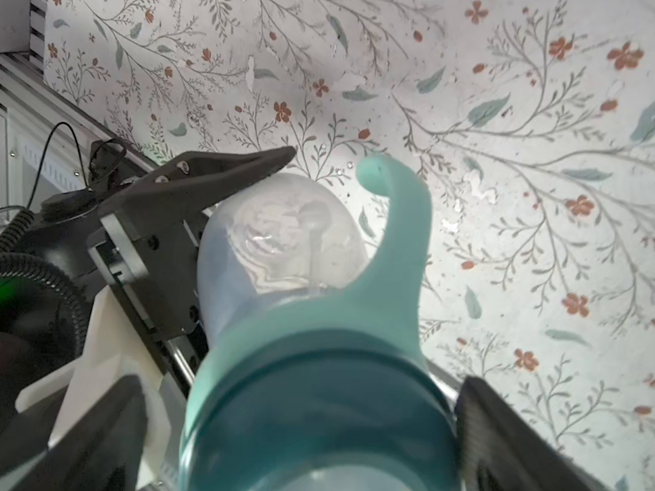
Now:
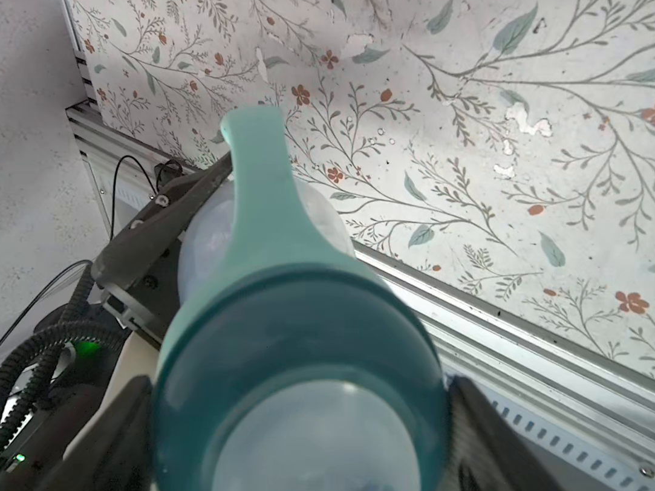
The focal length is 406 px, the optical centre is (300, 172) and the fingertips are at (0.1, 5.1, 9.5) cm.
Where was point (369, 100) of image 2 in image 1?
[347, 134]
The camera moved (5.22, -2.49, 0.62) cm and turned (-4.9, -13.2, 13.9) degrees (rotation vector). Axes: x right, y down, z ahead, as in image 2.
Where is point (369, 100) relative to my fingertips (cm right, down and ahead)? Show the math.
In image 1: (347, 134)
Lens distortion: small
Corrected for the turn = (347, 134) rotated by (4.9, 13.2, -13.9) degrees = (431, 73)
Shift in x = 431 − 369 = 62 px
Pixels from centre = 431 − 300 = 131 px
Depth = (focal length × move right − pixels from centre × move ahead) ÷ shift = (406 × 5.22 − 131 × 0.62) ÷ 62 = (2119.32 − 81.22) ÷ 62 = 2038.1 ÷ 62 = 32.9 cm
Right of the camera ≈ 5.6 cm
Down from the camera ≈ -5.4 cm
Offset = (right, down, depth) − fingertips = (5.6, -5.4, 32.9) − (0.1, 5.1, 9.5) = (5.5, -10.5, 23.4) cm
Between the fingers? no
